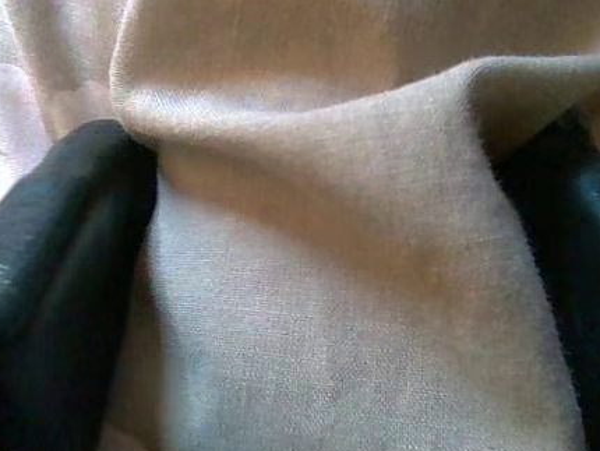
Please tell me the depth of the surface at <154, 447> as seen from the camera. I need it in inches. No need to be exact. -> In camera coordinates, the surface at <154, 447> has a depth of 3 inches.
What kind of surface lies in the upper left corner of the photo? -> It is a pale, softly lit surface with a faint pinkish tint.
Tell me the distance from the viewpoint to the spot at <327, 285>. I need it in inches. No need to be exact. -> The image puts the spot at <327, 285> at a depth of 3 inches.
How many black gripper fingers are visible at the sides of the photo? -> Two
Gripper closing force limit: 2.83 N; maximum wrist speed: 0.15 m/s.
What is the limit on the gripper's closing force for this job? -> 2.83 N
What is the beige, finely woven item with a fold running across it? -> It is a piece of cloth.
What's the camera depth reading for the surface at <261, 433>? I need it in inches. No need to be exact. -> From the lens, the surface at <261, 433> is about 3 inches away.
